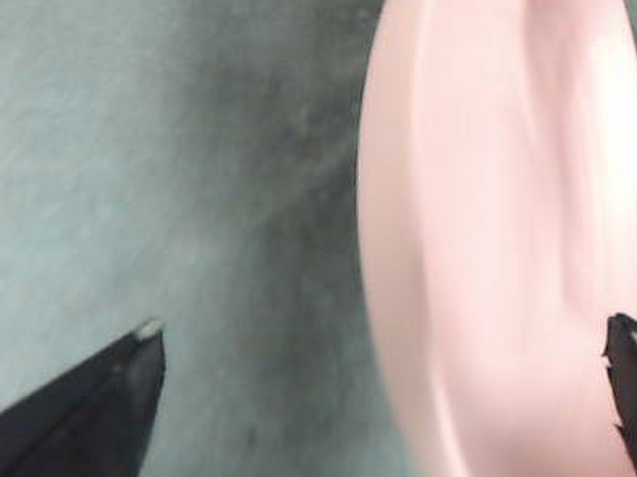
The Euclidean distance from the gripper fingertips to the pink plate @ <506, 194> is 13 cm.
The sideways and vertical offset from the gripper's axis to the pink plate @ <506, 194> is 4 cm right and 3 cm down.
